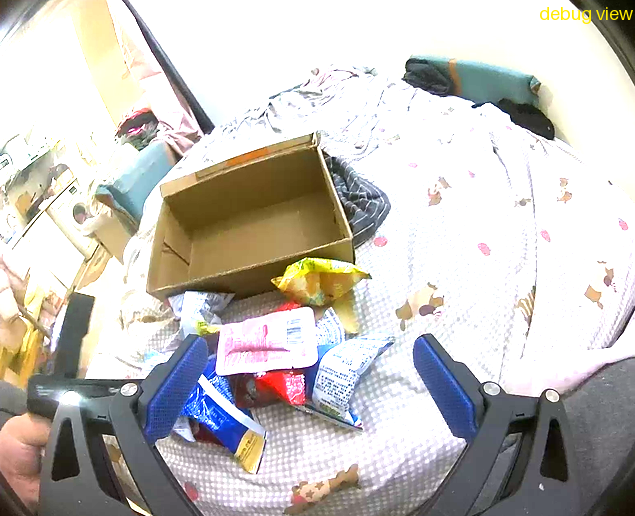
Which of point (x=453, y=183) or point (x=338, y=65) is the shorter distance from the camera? Point (x=453, y=183) is in front.
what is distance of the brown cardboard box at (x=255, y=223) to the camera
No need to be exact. Looks like 0.43 m.
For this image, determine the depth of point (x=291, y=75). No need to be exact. I'd say 1.35 m.
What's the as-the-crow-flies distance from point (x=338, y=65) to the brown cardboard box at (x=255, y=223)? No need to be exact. The distance is about 1.48 m.
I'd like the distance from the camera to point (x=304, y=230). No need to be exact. It's 0.40 m away.
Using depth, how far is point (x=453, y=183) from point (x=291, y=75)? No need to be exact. Approximately 1.50 m.
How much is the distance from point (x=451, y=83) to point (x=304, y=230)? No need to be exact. Close to 1.19 m.
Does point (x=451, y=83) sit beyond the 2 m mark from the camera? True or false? False
